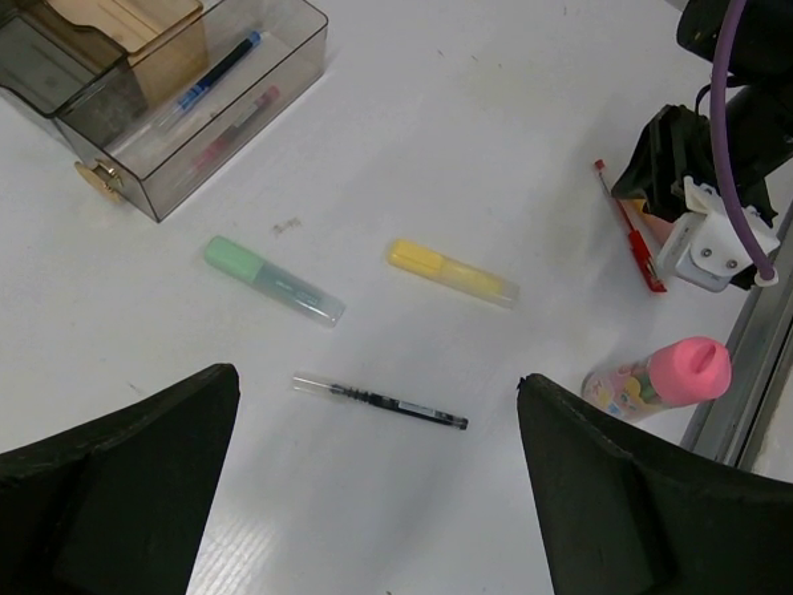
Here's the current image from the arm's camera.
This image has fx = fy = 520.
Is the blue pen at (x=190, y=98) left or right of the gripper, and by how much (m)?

0.179 metres to the left

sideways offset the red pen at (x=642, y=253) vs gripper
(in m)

0.241 metres to the right

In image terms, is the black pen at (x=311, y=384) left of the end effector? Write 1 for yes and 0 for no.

1

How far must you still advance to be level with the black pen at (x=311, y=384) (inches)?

5.5 inches

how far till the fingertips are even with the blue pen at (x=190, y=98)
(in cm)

36.2 centimetres

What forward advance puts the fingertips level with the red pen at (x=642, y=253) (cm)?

29.0 centimetres

